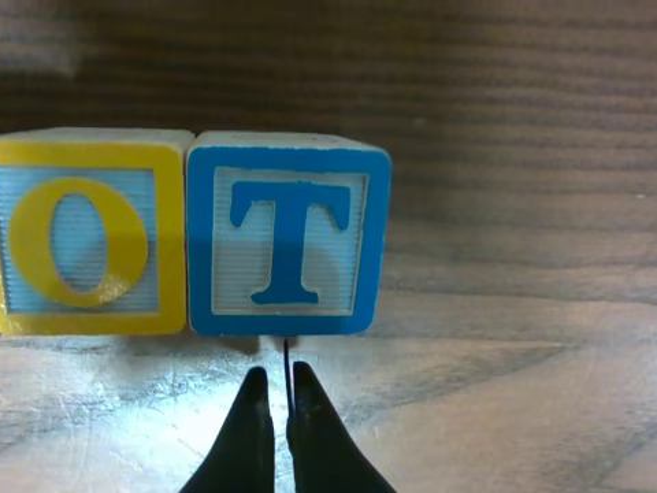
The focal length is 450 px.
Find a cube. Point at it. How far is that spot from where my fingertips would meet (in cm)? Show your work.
Where the fingertips would meet: pixel (268, 407), depth: about 9.5 cm
Cube: pixel (288, 191), depth: about 6.5 cm
Forward = object depth - fingertip depth = 6.5 - 9.5 = -3.0 cm
Right of the fingertips: about 0.3 cm
Down from the fingertips: about -4.3 cm
Distance = sqrt(forward^2 + right^2 + down^2) = sqrt((-3.0)^2 + 0.3^2 + (-4.3)^2) = 5.3 cm
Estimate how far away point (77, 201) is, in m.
0.06
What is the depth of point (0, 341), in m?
0.10
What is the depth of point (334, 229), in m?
0.07
